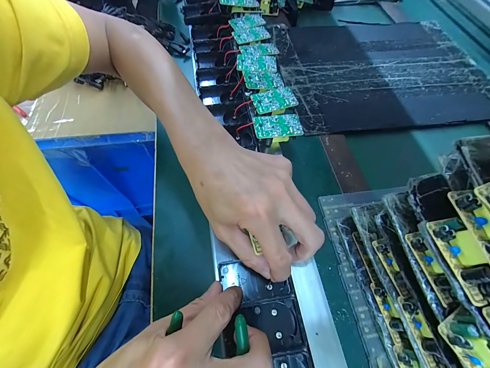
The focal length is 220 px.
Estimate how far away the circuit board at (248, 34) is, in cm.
40.5
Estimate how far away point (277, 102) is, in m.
0.323
